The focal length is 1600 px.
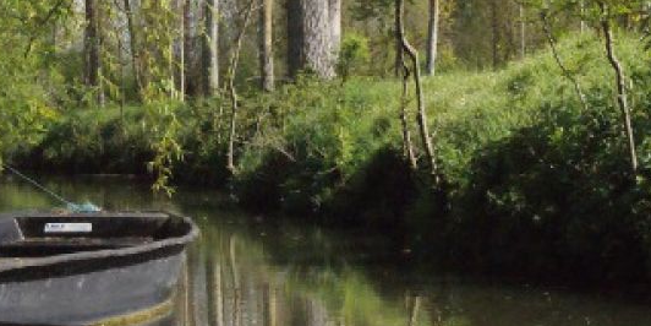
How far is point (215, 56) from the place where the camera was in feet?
129

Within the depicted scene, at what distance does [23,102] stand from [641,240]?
924 centimetres

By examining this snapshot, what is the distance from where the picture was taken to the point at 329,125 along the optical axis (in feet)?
88.5

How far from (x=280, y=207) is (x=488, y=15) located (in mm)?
25742

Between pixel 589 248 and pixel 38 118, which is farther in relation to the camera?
pixel 38 118

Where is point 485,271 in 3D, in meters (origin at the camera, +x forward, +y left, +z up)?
(19.25, -1.91, -1.30)

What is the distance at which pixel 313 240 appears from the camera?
2359cm

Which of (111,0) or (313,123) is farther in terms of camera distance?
(313,123)

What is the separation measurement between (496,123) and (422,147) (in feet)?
5.65

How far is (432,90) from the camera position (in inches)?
1061

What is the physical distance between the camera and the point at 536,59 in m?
25.4

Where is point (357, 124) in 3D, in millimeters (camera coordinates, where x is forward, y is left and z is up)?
(25820, -519, 620)

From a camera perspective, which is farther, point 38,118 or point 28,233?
point 38,118

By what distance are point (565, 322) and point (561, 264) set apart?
304 cm

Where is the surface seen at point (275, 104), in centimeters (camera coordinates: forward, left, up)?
(3039, 94, 110)

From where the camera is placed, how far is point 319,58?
31.3 metres

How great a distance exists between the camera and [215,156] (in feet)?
113

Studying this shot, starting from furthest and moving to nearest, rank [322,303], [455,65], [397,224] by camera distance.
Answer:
[455,65], [397,224], [322,303]

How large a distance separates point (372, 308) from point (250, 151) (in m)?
13.5

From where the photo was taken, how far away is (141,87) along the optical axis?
13.5 m

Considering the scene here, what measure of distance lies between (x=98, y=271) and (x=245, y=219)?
1296 cm

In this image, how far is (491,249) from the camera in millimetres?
19307

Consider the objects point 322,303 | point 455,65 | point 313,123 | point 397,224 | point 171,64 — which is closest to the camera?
point 171,64
